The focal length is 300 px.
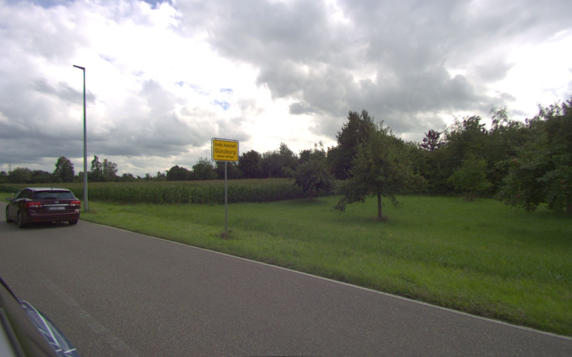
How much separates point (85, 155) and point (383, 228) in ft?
53.2

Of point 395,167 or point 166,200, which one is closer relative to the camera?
point 395,167

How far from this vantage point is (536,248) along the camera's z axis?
872cm

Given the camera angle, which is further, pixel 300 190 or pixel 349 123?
pixel 349 123

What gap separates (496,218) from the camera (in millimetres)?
18144

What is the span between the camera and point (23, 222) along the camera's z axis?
10228 millimetres

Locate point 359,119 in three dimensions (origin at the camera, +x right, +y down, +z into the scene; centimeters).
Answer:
(1432, -1046, 5468)

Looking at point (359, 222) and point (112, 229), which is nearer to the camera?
point (112, 229)

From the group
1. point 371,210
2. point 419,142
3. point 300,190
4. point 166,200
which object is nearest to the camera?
point 371,210

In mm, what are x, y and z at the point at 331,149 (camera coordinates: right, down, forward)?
(9473, -5245, 56557)

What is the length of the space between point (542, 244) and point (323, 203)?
74.1ft

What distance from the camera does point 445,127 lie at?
4587 cm

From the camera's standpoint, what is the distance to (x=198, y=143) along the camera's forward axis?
8647 mm

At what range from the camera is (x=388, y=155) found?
15511 mm

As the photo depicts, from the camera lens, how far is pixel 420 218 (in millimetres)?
18224

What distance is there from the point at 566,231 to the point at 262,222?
41.0ft

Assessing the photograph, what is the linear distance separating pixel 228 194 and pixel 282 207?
5.75m

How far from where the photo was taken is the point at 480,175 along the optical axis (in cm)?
2989

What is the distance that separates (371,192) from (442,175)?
30.5m

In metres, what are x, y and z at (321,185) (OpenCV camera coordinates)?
(4.35, 0.83, 32.81)

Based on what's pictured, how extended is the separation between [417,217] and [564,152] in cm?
908

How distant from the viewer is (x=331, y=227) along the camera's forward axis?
40.5ft

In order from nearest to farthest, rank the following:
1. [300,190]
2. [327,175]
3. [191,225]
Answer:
1. [191,225]
2. [327,175]
3. [300,190]
